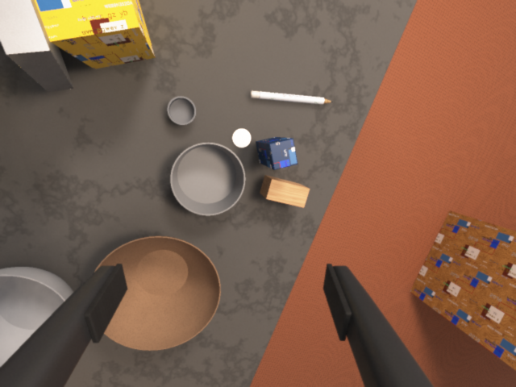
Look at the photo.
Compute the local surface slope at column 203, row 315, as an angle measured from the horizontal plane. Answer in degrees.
63
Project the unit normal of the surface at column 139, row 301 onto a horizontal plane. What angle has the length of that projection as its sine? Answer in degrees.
48
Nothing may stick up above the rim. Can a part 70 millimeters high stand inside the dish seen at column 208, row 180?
No
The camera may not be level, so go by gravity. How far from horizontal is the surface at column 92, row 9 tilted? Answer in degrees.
0
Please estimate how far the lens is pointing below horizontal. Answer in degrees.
72
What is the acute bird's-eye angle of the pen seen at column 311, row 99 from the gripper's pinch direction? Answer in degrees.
3
